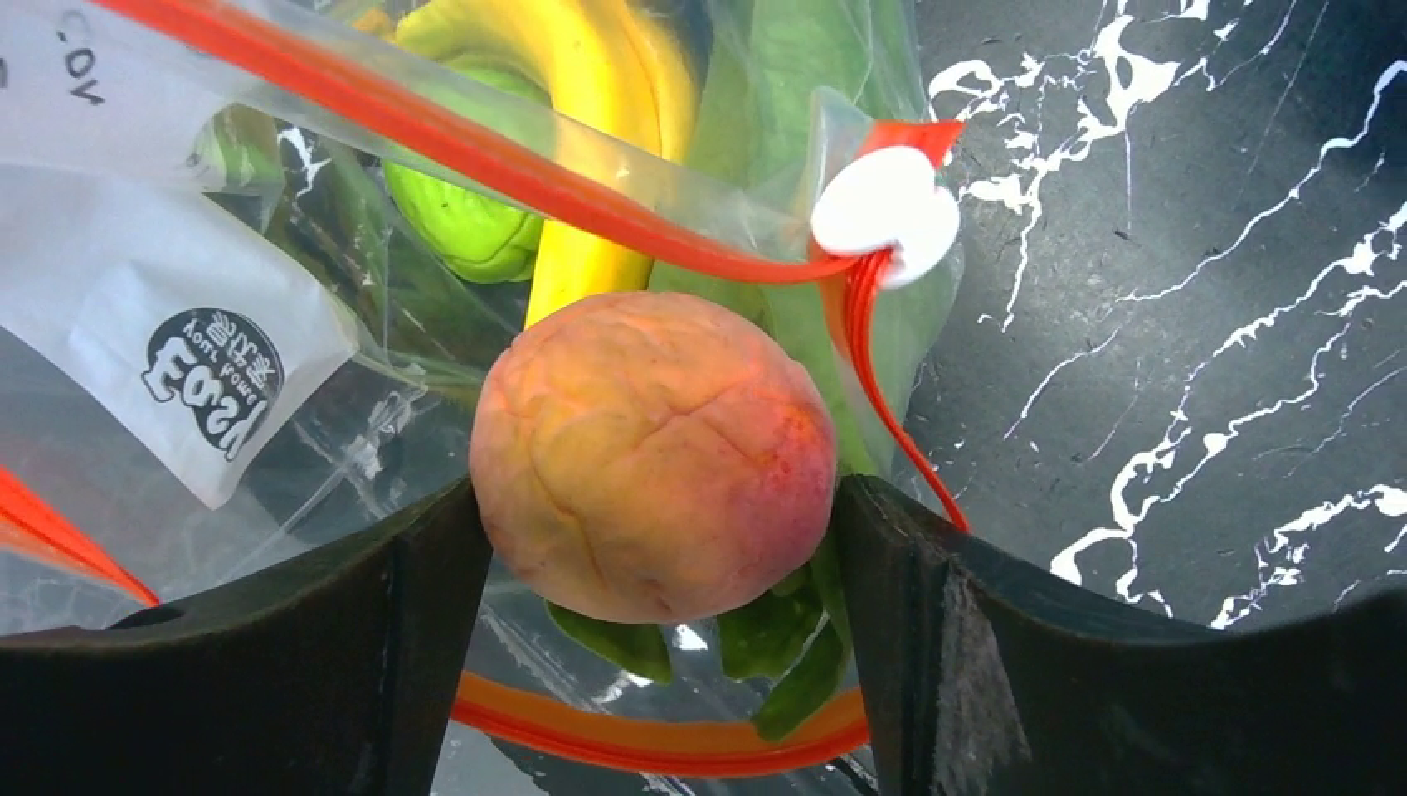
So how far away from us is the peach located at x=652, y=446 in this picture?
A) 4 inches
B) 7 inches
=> A
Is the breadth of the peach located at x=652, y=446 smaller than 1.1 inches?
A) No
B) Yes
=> A
